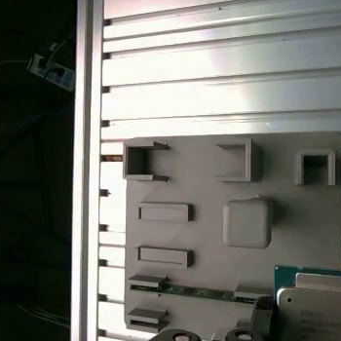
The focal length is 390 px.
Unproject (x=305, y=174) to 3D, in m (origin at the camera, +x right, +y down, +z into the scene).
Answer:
(0.113, 0.003, 0.326)

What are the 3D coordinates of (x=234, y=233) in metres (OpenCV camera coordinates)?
(0.038, 0.037, 0.231)

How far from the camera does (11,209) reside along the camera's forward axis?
1.44 meters

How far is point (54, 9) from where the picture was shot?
4.520ft

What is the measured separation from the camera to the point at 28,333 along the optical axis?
139.9 cm

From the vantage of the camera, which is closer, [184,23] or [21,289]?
[184,23]

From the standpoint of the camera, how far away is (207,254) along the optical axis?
0.36m

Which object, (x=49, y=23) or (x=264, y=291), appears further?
(x=49, y=23)

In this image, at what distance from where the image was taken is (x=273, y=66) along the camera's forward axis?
1.151 feet

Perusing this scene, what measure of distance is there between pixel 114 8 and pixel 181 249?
0.26 m

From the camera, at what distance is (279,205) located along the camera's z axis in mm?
341

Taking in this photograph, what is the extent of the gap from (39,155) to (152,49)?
111.1 centimetres

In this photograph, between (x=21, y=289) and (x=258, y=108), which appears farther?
(x=21, y=289)

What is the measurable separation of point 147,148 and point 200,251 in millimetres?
107

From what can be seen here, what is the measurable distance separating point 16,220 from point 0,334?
439 mm

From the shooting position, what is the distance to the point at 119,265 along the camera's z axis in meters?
0.40

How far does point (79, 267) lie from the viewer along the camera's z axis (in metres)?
0.39

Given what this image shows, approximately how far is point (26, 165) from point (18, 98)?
0.820ft

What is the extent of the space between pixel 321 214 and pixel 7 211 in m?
1.35

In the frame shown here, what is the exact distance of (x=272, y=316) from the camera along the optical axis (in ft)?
0.51

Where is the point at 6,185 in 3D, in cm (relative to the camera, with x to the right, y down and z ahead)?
(-62.1, 5.7, 144.6)
